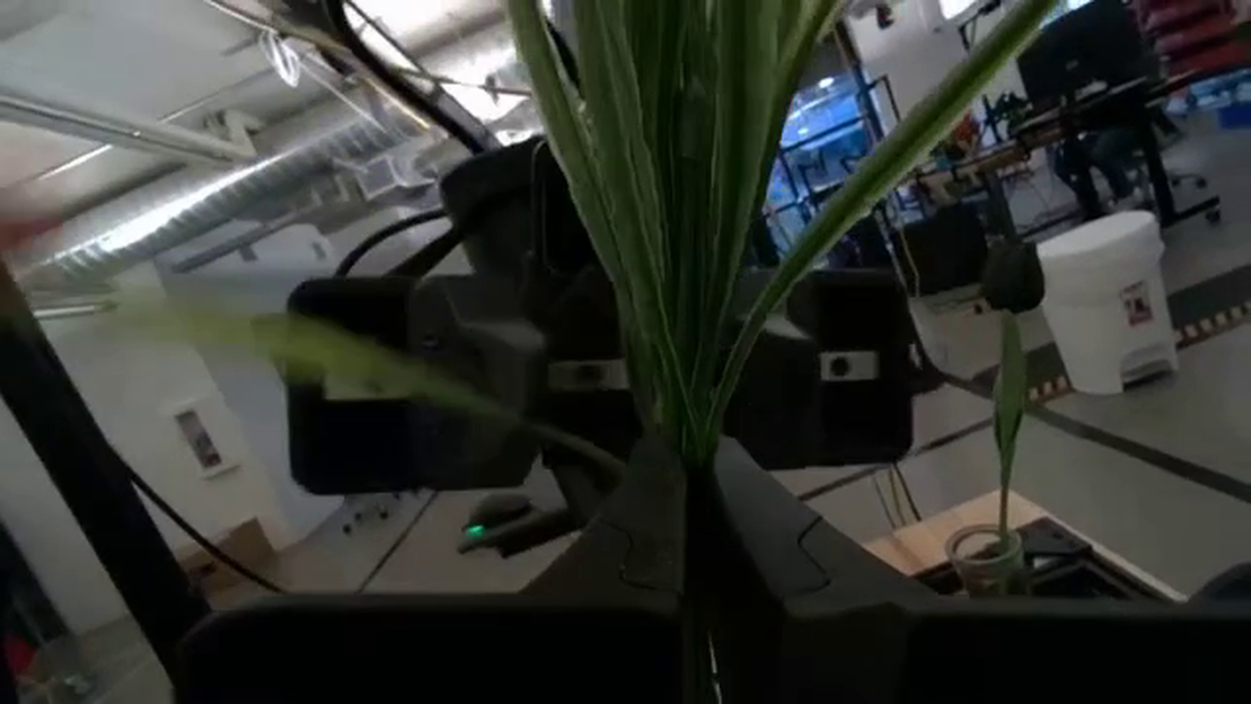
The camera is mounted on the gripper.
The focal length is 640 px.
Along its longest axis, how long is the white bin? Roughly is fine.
0.7 metres
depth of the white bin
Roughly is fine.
2.4 metres
